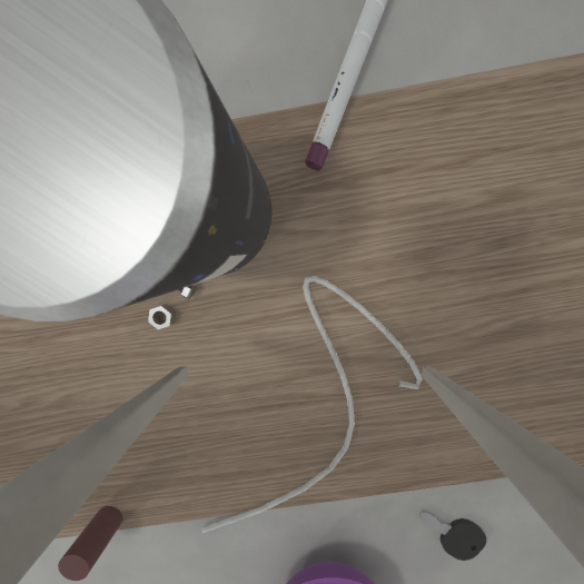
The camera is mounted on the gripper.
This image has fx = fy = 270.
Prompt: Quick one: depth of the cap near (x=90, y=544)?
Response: The scene depth at the cap near (x=90, y=544) is 17.0 centimeters.

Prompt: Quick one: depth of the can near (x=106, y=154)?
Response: The scene depth at the can near (x=106, y=154) is 5.0 centimeters.

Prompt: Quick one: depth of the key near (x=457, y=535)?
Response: The scene depth at the key near (x=457, y=535) is 18.3 centimeters.

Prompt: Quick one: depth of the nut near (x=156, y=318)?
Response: The scene depth at the nut near (x=156, y=318) is 16.7 centimeters.

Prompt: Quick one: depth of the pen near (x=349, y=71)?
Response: The scene depth at the pen near (x=349, y=71) is 13.5 centimeters.

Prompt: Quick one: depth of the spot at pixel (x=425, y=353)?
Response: The scene depth at the spot at pixel (x=425, y=353) is 16.7 centimeters.

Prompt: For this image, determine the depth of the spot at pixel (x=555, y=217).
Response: The spot at pixel (x=555, y=217) appears at a camera distance of 15.1 centimeters.

